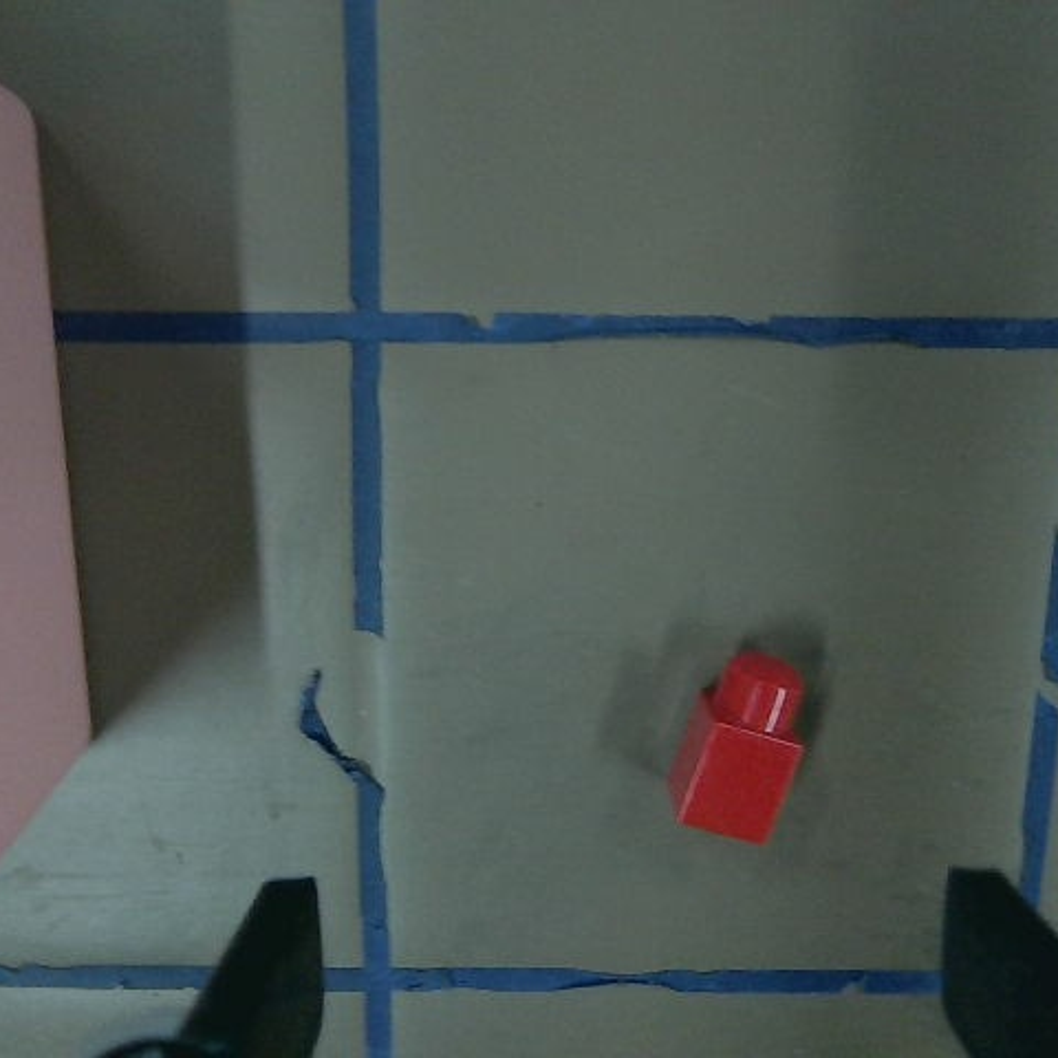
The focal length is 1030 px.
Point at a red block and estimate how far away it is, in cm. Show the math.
Pixel: (739, 754)
Edges: (711, 830), (778, 659)
Size in the image = sqrt((778 - 711)^2 + (830 - 659)^2) = 184 px
Physical size: about 6.0 cm
Depth = focal length * physical size / size in the image = 1030 * 6.0 / 184 = 33.6 cm
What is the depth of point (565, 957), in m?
0.38
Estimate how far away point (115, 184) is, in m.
0.32
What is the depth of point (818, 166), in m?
0.32
